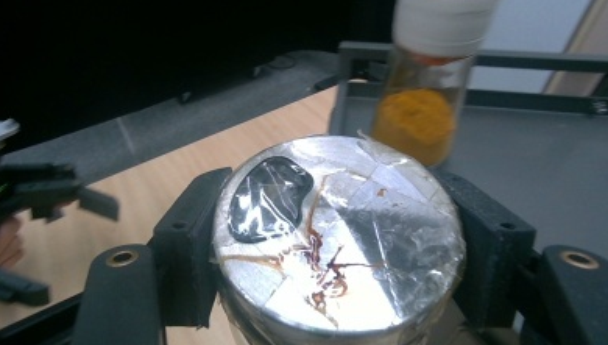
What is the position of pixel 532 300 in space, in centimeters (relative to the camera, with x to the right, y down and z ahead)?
(4.4, 2.5, 6.6)

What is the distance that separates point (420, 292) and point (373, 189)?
2.5cm

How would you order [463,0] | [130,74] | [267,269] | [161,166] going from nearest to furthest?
1. [267,269]
2. [463,0]
3. [161,166]
4. [130,74]

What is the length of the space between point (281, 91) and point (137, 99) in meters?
0.718

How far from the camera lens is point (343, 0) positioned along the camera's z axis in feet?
5.039

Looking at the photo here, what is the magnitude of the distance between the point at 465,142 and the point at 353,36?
132.5cm

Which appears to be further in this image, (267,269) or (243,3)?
(243,3)

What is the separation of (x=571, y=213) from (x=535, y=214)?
0.089 feet

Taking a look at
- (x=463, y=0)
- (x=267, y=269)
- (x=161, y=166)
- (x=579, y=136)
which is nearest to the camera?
(x=267, y=269)

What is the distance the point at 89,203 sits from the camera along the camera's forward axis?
31.6 cm

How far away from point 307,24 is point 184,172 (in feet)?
4.381

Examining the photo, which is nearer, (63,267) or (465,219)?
(465,219)

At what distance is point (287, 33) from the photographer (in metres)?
1.586

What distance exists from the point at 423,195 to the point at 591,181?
11.24 inches

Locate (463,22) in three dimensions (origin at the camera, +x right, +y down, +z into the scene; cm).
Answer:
(8.7, -8.2, 18.5)

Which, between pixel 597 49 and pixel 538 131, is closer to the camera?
pixel 538 131

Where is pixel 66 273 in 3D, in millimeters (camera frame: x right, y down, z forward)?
(-260, 111, 363)

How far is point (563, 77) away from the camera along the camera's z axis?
5.087 feet

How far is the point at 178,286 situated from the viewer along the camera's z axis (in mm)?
70

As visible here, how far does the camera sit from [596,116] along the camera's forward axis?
33.9 cm

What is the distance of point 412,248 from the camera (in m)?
0.070

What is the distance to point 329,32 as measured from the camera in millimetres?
1639

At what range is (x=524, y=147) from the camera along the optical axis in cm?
30.8
